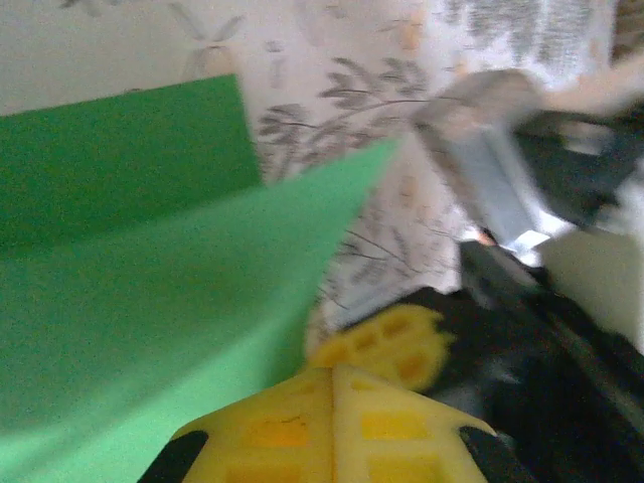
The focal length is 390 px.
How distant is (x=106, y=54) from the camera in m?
0.079

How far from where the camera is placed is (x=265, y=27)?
105mm

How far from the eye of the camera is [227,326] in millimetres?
113

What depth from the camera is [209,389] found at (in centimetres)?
11.1

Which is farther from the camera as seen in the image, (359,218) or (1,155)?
(359,218)

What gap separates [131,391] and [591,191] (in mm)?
113

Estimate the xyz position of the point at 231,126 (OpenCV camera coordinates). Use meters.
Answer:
(-0.025, -0.031, 0.103)

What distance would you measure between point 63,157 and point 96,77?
1.7cm

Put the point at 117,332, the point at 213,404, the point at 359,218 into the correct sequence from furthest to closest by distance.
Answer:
the point at 359,218, the point at 213,404, the point at 117,332

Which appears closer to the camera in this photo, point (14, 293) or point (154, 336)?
point (14, 293)

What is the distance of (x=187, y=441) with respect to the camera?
6.1 centimetres

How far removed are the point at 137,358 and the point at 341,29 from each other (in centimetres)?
11.4

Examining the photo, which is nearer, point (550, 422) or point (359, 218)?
point (550, 422)

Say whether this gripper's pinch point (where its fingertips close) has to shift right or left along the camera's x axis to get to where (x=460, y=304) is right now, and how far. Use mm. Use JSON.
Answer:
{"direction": "right", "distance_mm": 41}

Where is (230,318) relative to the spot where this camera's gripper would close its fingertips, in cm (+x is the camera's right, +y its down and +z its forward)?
(-2.9, -1.2, 1.9)

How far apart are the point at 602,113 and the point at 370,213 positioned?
8.9 cm

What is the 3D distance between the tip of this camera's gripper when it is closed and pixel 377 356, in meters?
0.031

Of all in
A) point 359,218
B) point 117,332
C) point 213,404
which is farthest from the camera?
point 359,218

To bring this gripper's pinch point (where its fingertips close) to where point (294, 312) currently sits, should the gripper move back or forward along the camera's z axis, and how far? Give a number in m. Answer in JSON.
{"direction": "forward", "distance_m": 0.038}

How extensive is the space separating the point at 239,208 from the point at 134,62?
4.3 cm

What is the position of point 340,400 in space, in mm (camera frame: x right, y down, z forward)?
(3, 29, 73)

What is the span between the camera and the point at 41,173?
0.243 ft

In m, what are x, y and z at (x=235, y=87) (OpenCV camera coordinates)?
(-0.023, -0.040, 0.102)

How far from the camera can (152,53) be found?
0.280 ft

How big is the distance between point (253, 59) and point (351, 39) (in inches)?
1.70

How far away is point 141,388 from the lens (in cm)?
9.6

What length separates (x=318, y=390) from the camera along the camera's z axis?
0.252ft
